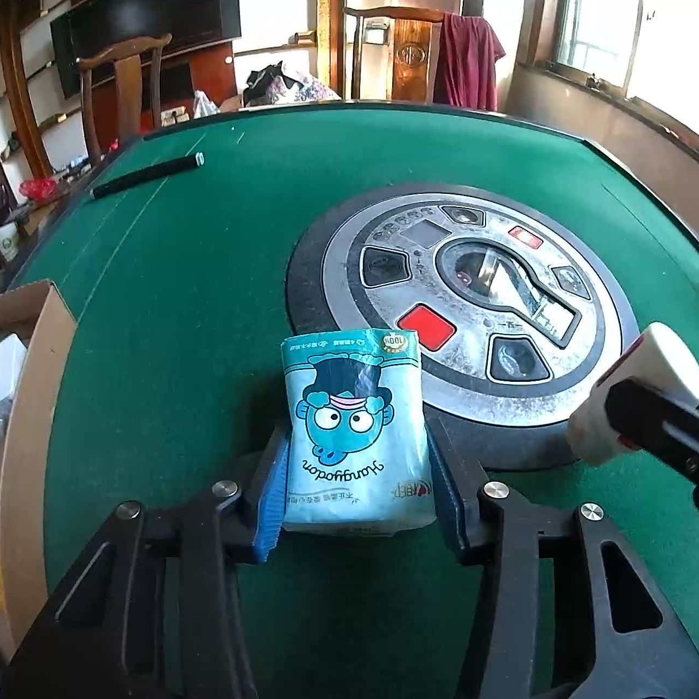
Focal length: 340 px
- More than 2 cm wide: is that true of the light-blue tissue pack? Reply YES or NO.
= YES
